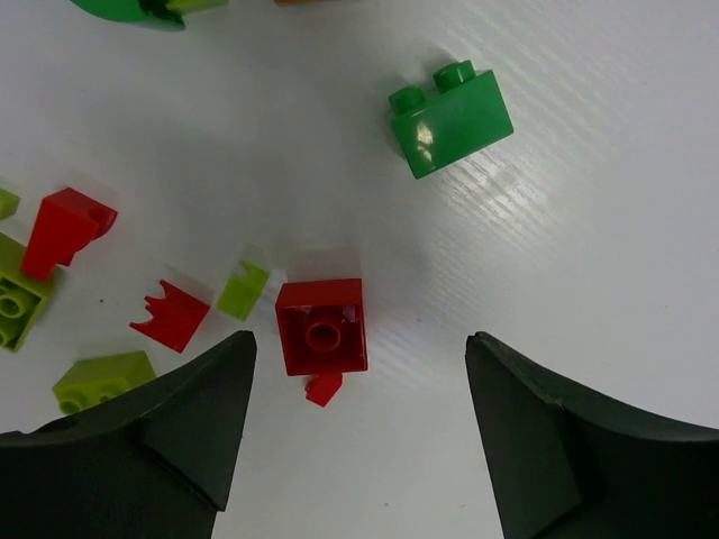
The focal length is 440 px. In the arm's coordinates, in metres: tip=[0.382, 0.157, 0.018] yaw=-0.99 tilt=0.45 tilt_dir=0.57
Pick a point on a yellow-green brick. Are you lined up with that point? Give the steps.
Yellow-green brick: at (26, 297)
Where the gripper would land: (359, 315)
Offset right in the image ≈ -0.122 m
Offset up in the image ≈ 0.009 m
Image right, in the arm's axes = (cos(yaw), sin(yaw)) = (cos(-0.99), sin(-0.99)) = (0.549, -0.836)
Image up, in the arm's axes = (-sin(yaw), cos(yaw)) = (0.836, 0.549)
Move = offset right · image right + offset up · image up = -0.122 · (0.549, -0.836) + 0.009 · (0.836, 0.549) = (-0.059, 0.107) m
New position = tip + move = (0.382, 0.157) + (-0.059, 0.107) = (0.323, 0.264) m
Distance to move = √((-0.059)² + 0.107²) = 0.122 m
Lined up (within 0.02 m)? 0.122 ≥ 0.02, so no
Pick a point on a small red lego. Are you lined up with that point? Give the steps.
Small red lego: at (178, 313)
Where the gripper would land: (359, 315)
Offset right in the image ≈ -0.071 m
Offset up in the image ≈ -0.002 m
Image right, in the arm's axes = (cos(yaw), sin(yaw)) = (cos(-0.99), sin(-0.99)) = (0.549, -0.836)
Image up, in the arm's axes = (-sin(yaw), cos(yaw)) = (0.836, 0.549)
Move = offset right · image right + offset up · image up = -0.071 · (0.549, -0.836) + (-0.002) · (0.836, 0.549) = (-0.041, 0.058) m
New position = tip + move = (0.382, 0.157) + (-0.041, 0.058) = (0.341, 0.215) m
Distance to move = √((-0.041)² + 0.058²) = 0.071 m
Lined up (within 0.02 m)? 0.071 ≥ 0.02, so no
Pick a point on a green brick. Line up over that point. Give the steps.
Green brick: at (443, 124)
Where the gripper would land: (359, 315)
Offset right in the image ≈ 0.024 m
Offset up in the image ≈ 0.069 m
Image right, in the arm's axes = (cos(yaw), sin(yaw)) = (cos(-0.99), sin(-0.99)) = (0.549, -0.836)
Image up, in the arm's axes = (-sin(yaw), cos(yaw)) = (0.836, 0.549)
Move = offset right · image right + offset up · image up = 0.024 · (0.549, -0.836) + 0.069 · (0.836, 0.549) = (0.071, 0.018) m
New position = tip + move = (0.382, 0.157) + (0.071, 0.018) = (0.453, 0.175) m
Distance to move = √(0.071² + 0.018²) = 0.073 m
Lined up already (within 0.02 m)? 0.073 ≥ 0.02, so no
